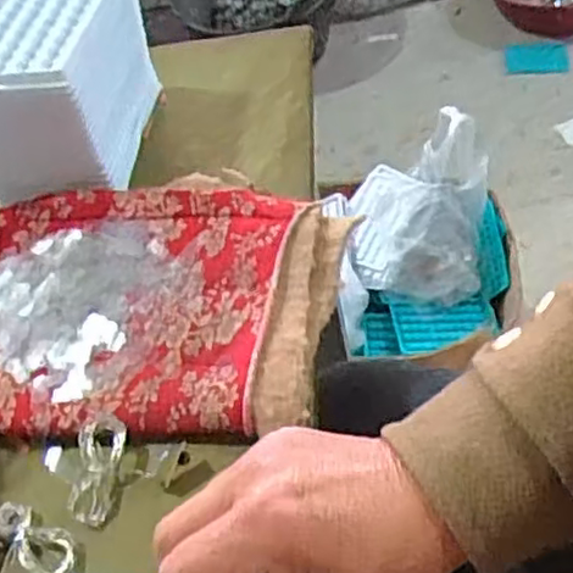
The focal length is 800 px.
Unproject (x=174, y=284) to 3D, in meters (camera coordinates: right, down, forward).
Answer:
(-0.063, -0.001, 0.458)

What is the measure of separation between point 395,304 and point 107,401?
0.62 metres

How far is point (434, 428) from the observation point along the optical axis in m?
0.31

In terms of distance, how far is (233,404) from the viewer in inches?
15.56

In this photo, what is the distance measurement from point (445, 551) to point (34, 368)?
0.817ft

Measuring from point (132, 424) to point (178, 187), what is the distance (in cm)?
15.5

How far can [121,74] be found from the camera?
21.63 inches

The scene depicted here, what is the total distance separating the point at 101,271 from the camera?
1.535 feet

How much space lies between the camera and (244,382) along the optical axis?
0.40m

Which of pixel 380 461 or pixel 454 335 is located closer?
pixel 380 461

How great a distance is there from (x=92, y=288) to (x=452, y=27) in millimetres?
1583

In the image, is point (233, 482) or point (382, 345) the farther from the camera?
point (382, 345)

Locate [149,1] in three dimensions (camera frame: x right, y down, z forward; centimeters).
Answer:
(-31.9, -66.3, 188.1)

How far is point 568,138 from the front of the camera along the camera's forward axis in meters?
1.53

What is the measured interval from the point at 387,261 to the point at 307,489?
2.253ft

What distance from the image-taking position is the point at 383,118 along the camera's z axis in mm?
1627

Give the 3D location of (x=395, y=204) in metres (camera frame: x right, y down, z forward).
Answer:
(0.133, -0.101, 0.978)

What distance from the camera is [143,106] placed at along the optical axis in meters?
0.58

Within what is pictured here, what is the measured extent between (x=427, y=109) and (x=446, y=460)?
56.35 inches

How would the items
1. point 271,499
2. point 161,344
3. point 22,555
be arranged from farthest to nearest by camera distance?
point 161,344 → point 22,555 → point 271,499

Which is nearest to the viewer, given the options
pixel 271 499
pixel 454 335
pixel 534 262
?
pixel 271 499

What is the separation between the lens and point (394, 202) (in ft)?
3.23

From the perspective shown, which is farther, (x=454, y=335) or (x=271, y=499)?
(x=454, y=335)
